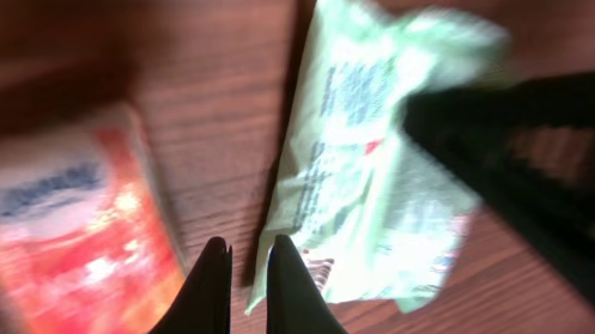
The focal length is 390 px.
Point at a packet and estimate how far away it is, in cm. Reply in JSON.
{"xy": [370, 210], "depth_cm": 15.2}
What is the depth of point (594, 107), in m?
0.096
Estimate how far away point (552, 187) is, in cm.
12.8
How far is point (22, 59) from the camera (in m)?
0.117
